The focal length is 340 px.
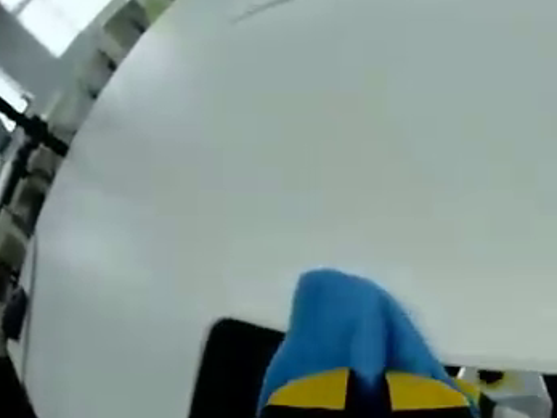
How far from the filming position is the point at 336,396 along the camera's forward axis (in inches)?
3.39

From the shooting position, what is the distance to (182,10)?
67.8 centimetres

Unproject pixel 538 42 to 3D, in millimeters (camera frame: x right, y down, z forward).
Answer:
(158, -111, 150)

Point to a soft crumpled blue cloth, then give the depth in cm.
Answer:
[345,319], 12.1 cm

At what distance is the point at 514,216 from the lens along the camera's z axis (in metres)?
0.12

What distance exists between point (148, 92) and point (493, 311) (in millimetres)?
507

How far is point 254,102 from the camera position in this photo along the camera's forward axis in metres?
0.28

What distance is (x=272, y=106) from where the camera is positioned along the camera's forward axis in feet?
0.84

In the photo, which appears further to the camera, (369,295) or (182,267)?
(182,267)

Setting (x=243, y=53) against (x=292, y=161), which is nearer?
(x=292, y=161)

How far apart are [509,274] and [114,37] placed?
5.23 metres

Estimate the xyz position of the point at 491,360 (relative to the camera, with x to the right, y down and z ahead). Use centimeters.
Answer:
(8.0, 6.0, 10.2)

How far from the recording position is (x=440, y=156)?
0.515 feet

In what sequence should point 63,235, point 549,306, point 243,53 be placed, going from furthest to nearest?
point 63,235 → point 243,53 → point 549,306

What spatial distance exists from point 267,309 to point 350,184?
0.08 metres

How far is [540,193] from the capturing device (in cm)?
11.9

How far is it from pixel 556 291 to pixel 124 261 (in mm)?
314

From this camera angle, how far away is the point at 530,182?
123mm
